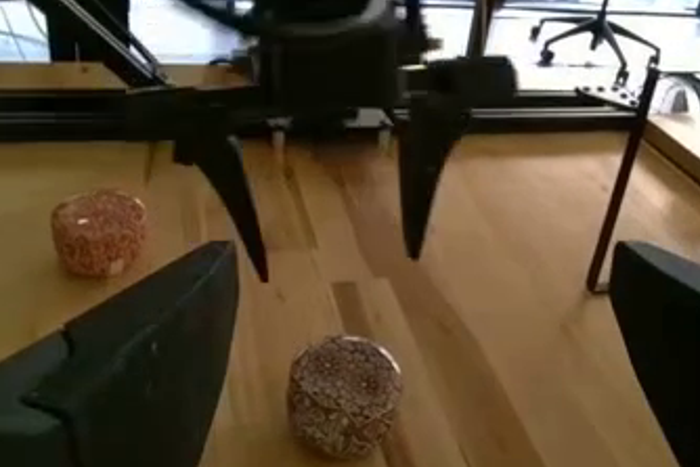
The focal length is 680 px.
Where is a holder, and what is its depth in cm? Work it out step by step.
Position in the image: (344, 392)
Opposite edges: (344, 336), (344, 459)
Size in pixels = 459 - 336 = 123 px
Physical size ≈ 6.5 cm
Depth = focal length * physical size / size in pixels = 680 * 6.5 / 123 = 35.9 cm
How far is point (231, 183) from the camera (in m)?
0.31
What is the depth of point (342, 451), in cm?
35.4
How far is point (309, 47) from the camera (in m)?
0.26
